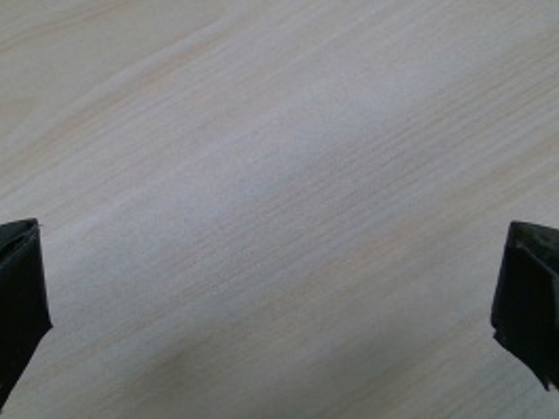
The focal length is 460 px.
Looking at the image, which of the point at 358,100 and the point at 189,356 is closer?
the point at 189,356

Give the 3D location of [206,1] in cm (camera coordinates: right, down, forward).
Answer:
(-2.7, -7.6, 16.5)

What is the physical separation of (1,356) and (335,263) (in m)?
0.087

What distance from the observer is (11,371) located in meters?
0.074

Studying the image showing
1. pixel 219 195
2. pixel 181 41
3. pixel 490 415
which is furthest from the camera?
pixel 181 41

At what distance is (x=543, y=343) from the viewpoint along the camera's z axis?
0.275ft

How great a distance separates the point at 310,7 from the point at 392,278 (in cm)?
9.8

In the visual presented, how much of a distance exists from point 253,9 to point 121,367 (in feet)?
0.415

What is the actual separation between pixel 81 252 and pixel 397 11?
0.131 meters

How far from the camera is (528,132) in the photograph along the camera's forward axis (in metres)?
0.145

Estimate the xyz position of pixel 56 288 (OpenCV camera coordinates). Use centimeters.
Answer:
(-6.6, 2.4, 12.9)

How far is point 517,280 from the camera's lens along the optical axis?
0.088 metres

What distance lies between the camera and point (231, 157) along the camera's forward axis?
0.143 meters

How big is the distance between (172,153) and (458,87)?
0.302 ft

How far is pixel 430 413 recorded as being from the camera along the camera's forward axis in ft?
0.387

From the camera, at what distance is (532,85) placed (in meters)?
0.150

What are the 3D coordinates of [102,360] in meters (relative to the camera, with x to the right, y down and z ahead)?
(-0.049, 0.042, 0.122)

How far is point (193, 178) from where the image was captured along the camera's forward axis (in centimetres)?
14.1

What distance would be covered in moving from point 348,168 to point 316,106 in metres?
0.023

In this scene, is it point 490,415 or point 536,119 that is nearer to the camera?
point 490,415

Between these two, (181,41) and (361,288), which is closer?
(361,288)

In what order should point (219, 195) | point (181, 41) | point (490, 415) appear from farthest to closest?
1. point (181, 41)
2. point (219, 195)
3. point (490, 415)

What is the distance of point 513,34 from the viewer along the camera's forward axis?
15.7cm
